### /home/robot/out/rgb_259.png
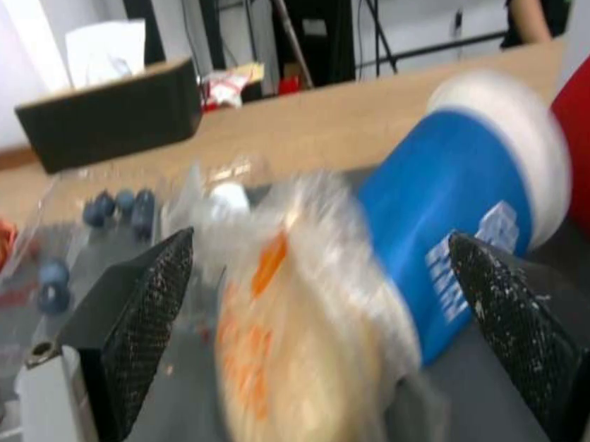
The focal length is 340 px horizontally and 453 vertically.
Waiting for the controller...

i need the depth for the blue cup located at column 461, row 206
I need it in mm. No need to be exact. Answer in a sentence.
The depth of the blue cup located at column 461, row 206 is 172 mm.
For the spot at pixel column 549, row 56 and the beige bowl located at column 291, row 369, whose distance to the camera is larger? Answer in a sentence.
Given the spot at pixel column 549, row 56 and the beige bowl located at column 291, row 369, the farther one from the lens is the spot at pixel column 549, row 56.
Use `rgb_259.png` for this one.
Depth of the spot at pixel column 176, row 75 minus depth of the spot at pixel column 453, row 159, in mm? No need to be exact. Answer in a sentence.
The difference in camera distance, the spot at pixel column 176, row 75 minus the spot at pixel column 453, row 159, is 291 mm.
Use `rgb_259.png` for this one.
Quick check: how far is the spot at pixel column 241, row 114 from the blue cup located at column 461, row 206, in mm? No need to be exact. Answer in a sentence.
Taking depth into account, the spot at pixel column 241, row 114 and the blue cup located at column 461, row 206 are 440 mm apart.
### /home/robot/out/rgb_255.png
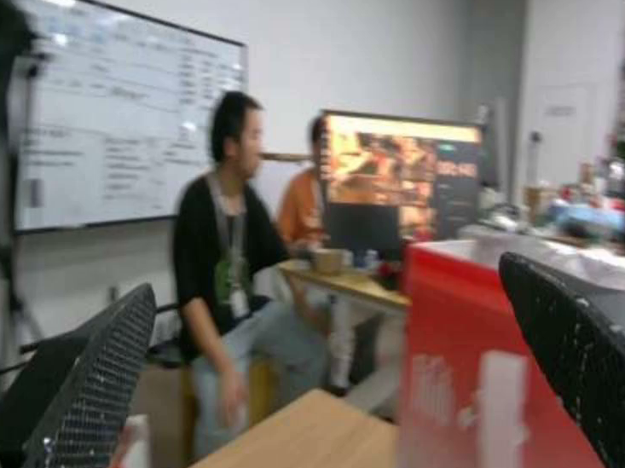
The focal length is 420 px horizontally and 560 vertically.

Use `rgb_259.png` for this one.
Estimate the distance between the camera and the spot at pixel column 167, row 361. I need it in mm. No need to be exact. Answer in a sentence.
The range from the camera to the spot at pixel column 167, row 361 is 215 mm.
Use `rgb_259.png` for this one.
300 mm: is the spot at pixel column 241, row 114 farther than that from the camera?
yes
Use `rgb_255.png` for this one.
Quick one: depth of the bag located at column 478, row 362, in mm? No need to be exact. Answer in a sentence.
Measured from the camera, the bag located at column 478, row 362 is 333 mm away.
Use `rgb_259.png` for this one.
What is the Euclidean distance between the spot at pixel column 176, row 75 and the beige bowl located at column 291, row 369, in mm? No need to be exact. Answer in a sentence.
The distance separating the spot at pixel column 176, row 75 and the beige bowl located at column 291, row 369 is roughly 425 mm.
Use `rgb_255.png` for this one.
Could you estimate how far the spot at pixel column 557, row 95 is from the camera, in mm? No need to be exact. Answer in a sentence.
Relative to the camera, the spot at pixel column 557, row 95 sits at a depth of 5038 mm.
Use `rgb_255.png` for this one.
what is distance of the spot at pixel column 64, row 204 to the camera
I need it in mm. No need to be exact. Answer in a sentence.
The range from the camera to the spot at pixel column 64, row 204 is 2000 mm.
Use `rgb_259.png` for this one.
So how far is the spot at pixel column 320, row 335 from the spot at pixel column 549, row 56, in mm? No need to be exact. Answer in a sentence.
The actual distance between the spot at pixel column 320, row 335 and the spot at pixel column 549, row 56 is close to 543 mm.
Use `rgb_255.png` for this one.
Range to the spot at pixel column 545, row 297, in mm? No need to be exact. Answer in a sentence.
The camera sees the spot at pixel column 545, row 297 at a depth of 102 mm.
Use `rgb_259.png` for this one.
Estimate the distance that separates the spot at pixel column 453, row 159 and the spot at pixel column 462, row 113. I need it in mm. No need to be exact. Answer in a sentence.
The distance from the spot at pixel column 453, row 159 to the spot at pixel column 462, row 113 is 24 mm.
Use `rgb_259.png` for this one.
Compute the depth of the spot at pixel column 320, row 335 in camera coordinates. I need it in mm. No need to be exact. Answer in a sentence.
Seen from the camera, the spot at pixel column 320, row 335 lies at a depth of 124 mm.
